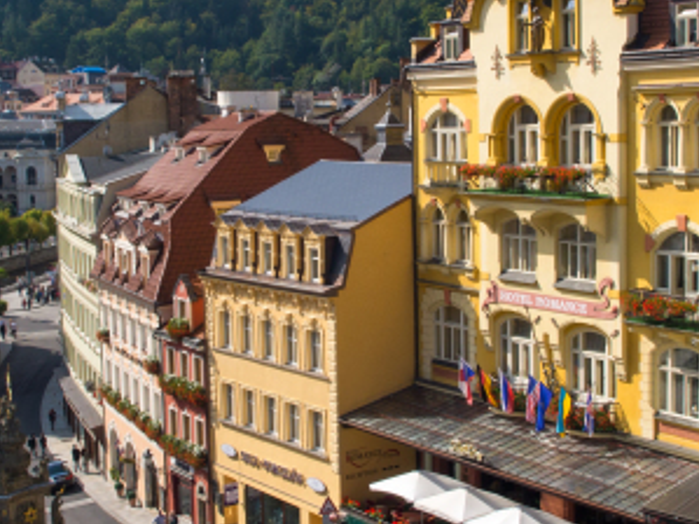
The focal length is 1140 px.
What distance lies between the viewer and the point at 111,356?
63.2 metres

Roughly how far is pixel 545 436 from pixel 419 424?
17.6ft

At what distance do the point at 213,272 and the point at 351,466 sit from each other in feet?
36.0

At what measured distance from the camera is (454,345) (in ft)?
141

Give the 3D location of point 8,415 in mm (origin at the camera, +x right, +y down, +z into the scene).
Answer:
(-12074, 5405, 40993)

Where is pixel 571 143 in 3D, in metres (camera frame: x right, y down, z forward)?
(7.18, -3.82, 36.69)

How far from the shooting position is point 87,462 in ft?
219

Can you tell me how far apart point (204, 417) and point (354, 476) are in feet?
32.9

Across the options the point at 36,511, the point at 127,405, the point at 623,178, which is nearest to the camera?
the point at 623,178

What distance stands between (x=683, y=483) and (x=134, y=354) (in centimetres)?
3369

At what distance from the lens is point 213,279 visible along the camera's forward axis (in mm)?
48741

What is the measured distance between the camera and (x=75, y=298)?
75.0 metres

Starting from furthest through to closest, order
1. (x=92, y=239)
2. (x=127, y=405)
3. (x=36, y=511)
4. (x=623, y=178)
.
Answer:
(x=92, y=239), (x=127, y=405), (x=36, y=511), (x=623, y=178)

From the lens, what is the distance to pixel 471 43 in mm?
40120

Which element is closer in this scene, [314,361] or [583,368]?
[583,368]

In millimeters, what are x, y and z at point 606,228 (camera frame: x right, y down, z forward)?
(7895, -1043, 34903)

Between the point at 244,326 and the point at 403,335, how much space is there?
289 inches

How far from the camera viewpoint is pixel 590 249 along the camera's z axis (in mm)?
36121

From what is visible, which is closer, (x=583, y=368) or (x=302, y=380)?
(x=583, y=368)

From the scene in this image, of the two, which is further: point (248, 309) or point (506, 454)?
point (248, 309)

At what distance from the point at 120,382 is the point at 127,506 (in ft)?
22.7

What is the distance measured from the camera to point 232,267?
48.2m

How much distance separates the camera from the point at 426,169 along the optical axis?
42.6 metres
